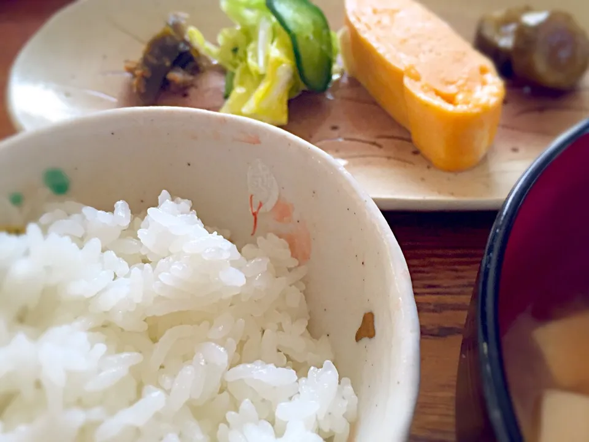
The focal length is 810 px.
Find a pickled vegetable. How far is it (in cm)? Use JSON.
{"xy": [499, 36], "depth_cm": 30.6}
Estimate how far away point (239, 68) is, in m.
0.305
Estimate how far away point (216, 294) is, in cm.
19.6
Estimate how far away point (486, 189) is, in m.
0.265
